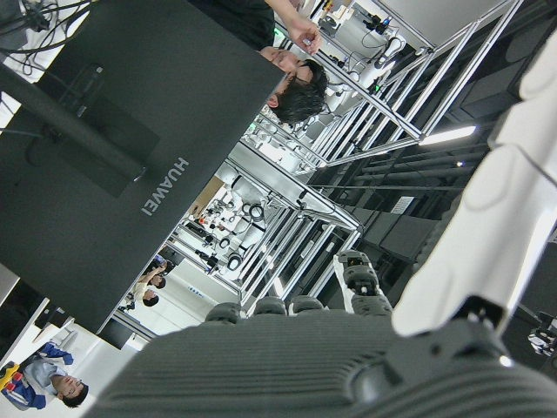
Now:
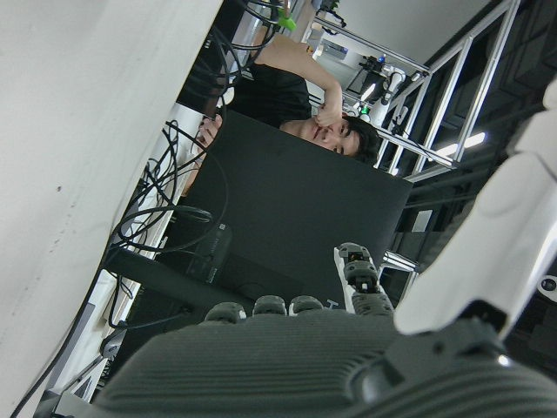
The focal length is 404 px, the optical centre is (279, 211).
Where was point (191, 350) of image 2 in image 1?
on the gripper
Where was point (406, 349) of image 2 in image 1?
on the gripper
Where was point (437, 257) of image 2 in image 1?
on the gripper
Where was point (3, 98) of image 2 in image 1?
out of view
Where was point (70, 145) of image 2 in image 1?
out of view
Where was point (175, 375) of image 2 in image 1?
on the gripper
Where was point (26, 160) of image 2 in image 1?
out of view
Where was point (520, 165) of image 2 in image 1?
on the gripper
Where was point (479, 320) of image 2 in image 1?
on the gripper
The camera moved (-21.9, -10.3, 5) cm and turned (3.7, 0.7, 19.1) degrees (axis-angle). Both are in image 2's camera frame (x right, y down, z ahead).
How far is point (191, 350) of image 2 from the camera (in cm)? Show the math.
In image 1: it moves with the camera, so can't triangulate
Estimated depth ≈ 8.6 cm
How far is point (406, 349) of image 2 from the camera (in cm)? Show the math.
In image 1: it moves with the camera, so can't triangulate
Estimated depth ≈ 7.6 cm
